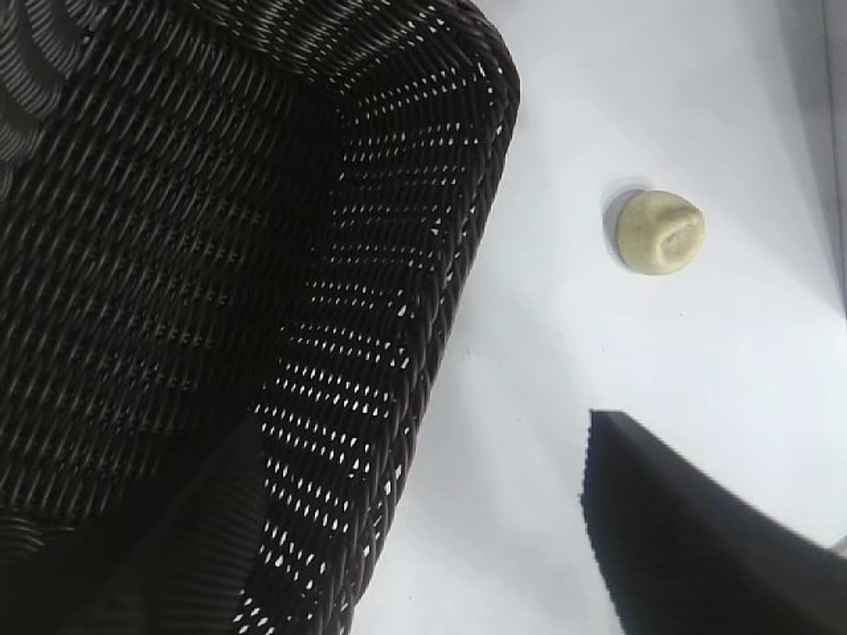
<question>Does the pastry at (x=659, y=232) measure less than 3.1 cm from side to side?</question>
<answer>nope</answer>
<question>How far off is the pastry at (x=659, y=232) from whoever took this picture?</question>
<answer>Estimated at 42.0 cm.</answer>
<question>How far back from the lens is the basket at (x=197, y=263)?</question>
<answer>It's roughly 30.5 cm from the lens.</answer>
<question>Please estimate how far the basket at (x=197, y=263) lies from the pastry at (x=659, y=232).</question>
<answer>I'd say 27.0 cm.</answer>
